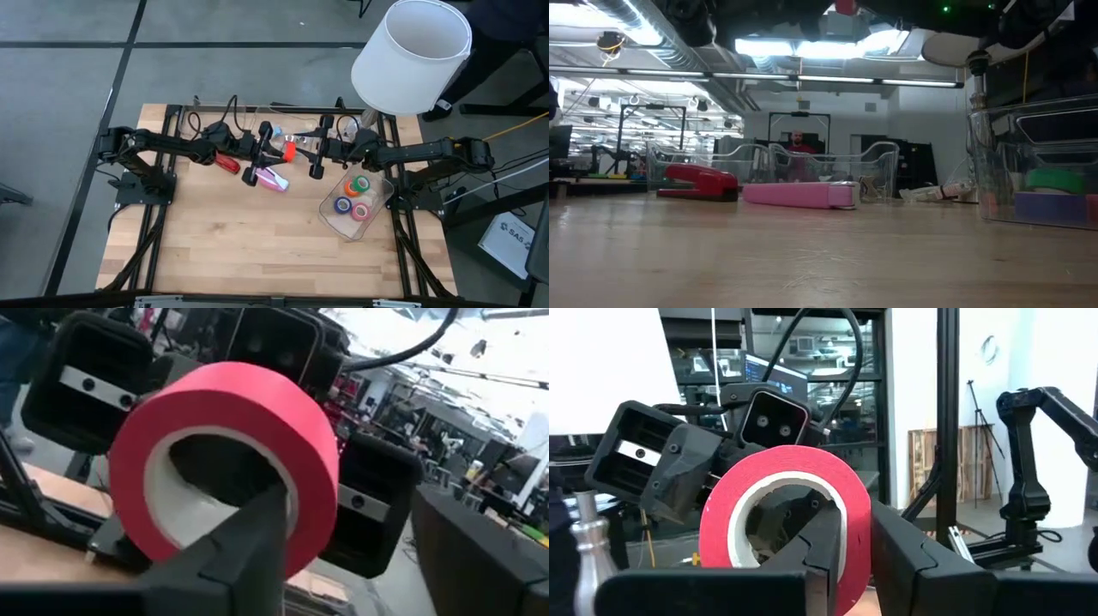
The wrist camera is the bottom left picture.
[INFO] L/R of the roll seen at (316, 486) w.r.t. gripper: Left
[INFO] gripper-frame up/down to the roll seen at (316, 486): 0.006 meters up
